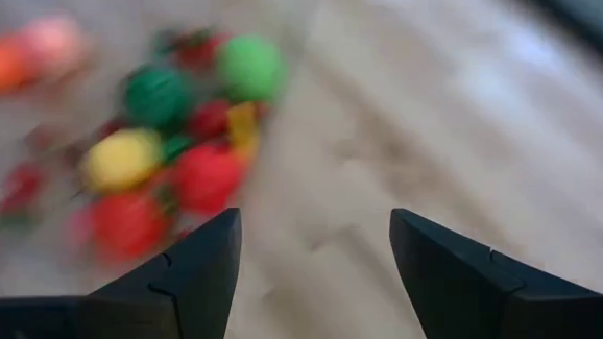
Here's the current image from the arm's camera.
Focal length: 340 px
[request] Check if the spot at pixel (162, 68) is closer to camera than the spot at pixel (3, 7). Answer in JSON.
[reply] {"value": true}
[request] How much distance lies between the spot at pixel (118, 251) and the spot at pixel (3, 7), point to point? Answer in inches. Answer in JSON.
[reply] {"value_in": 12.9}
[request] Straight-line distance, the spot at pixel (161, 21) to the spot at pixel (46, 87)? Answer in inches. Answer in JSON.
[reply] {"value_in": 5.3}
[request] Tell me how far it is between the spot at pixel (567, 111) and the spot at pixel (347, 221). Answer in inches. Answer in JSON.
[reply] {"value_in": 9.9}
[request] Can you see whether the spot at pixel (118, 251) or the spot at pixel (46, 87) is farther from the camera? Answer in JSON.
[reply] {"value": "spot at pixel (46, 87)"}
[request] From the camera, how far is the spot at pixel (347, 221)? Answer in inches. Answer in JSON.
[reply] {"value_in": 12.1}
